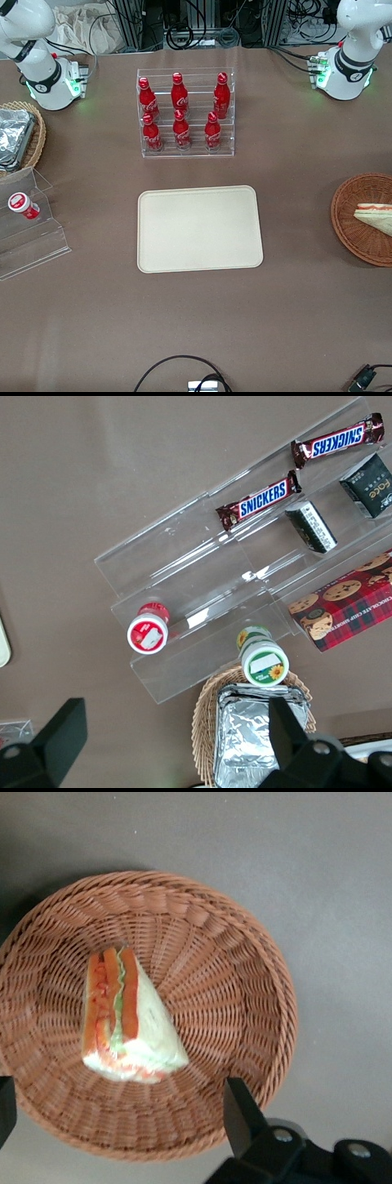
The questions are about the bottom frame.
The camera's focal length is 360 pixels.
Operator: Is the basket near (239, 991) leftwards compared to the claw? Format: JSON
Robot: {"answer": false}
Operator: How far should I advance the hand so its fingertips are level with the basket near (239, 991) in centimetres? Roughly is fine. Format: JSON
Robot: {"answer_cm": 20}
Operator: What's the remaining forward stroke to the sandwich near (127, 1019) in centimetres? Roughly is fine. Format: JSON
Robot: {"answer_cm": 10}
